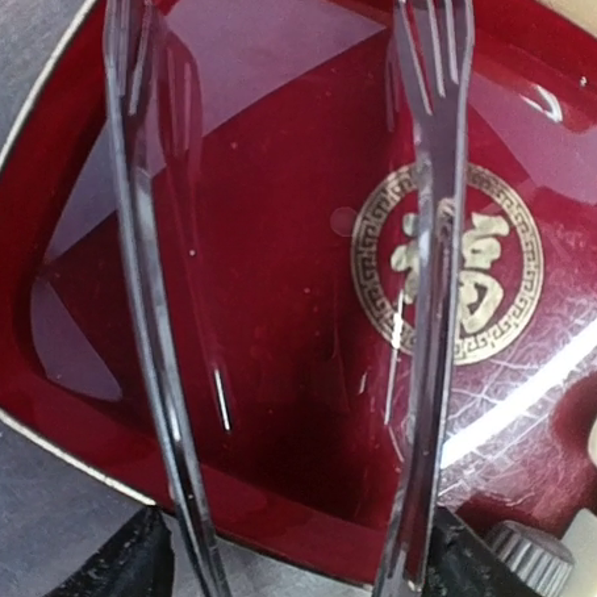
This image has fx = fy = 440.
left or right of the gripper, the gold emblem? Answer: right
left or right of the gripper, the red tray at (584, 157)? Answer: right
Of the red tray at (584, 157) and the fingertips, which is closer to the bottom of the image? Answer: the fingertips
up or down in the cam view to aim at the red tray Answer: up
